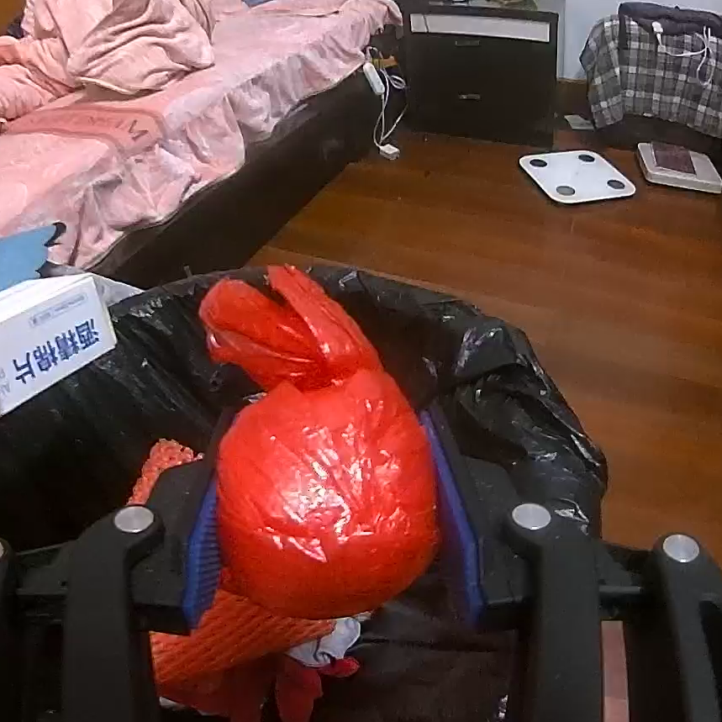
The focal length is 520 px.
If each half of the frame held a separate inventory, which half's inventory, right or left, would contain the white box seen at (28, 335)?

Left

Suppose a camera move to centre the white box seen at (28, 335) is too small. Which side of centre will the white box seen at (28, 335) still be on, right or left?

Left

